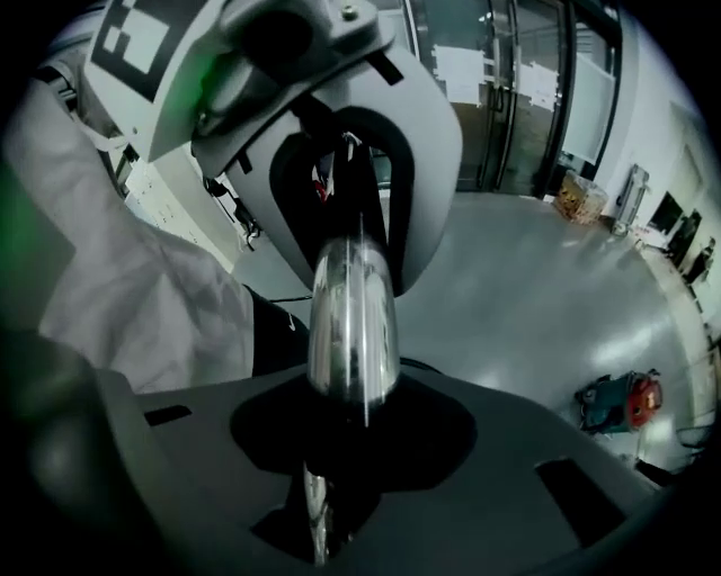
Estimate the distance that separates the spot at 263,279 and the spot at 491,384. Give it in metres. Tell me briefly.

Around 1.81 metres, point to point.

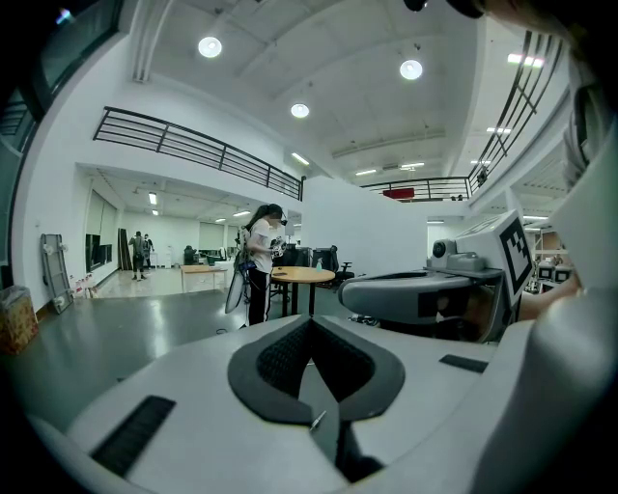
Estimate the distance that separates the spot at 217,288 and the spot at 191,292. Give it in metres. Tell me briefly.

Around 0.69 metres, point to point.

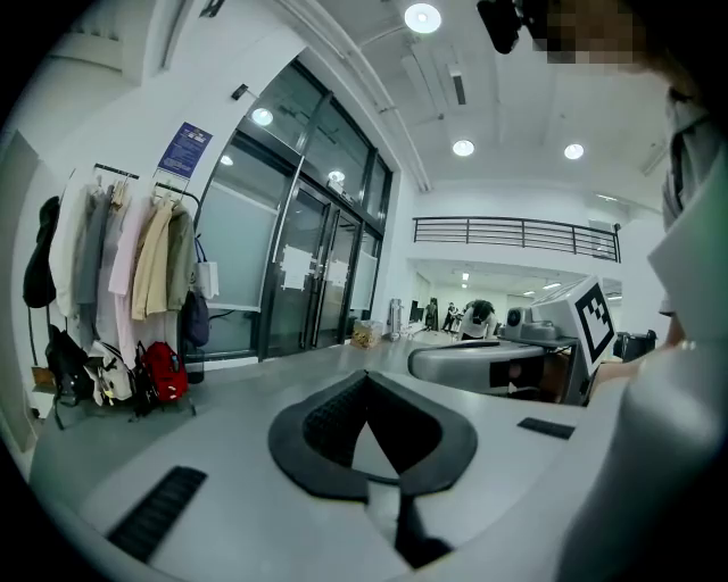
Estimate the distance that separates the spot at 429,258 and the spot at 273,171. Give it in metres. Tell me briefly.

Around 4.28 metres, point to point.

